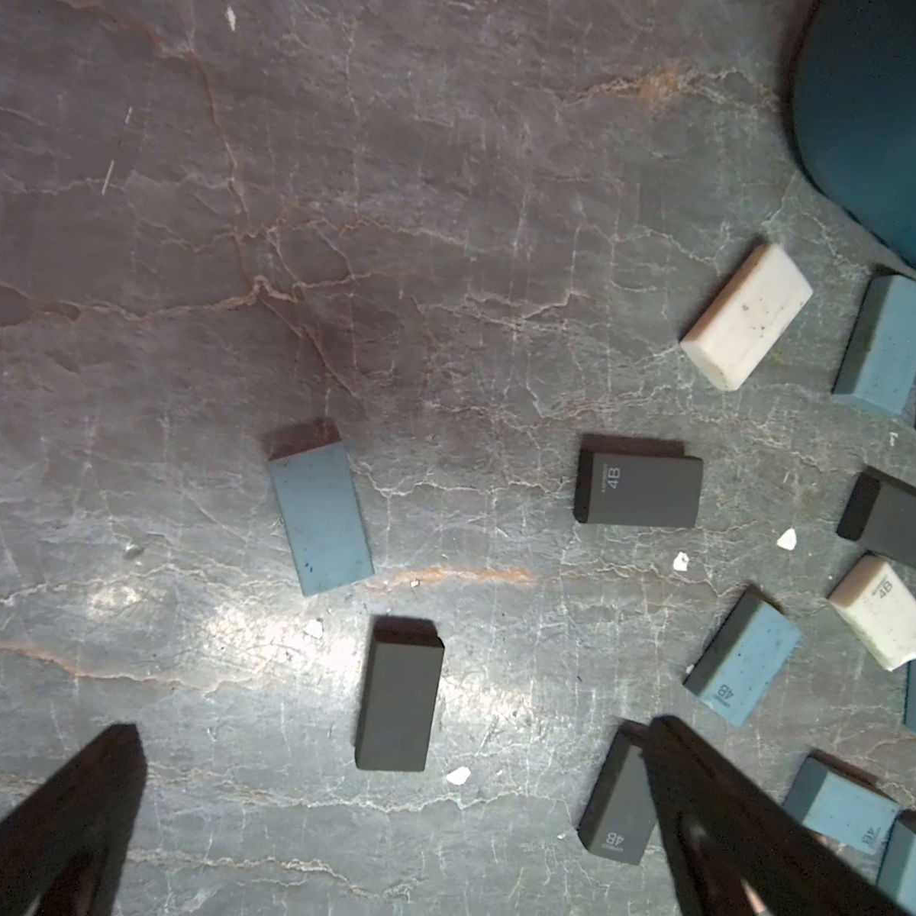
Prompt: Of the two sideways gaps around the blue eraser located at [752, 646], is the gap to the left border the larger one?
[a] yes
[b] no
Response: [a]

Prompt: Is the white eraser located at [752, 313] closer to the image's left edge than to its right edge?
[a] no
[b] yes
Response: [a]

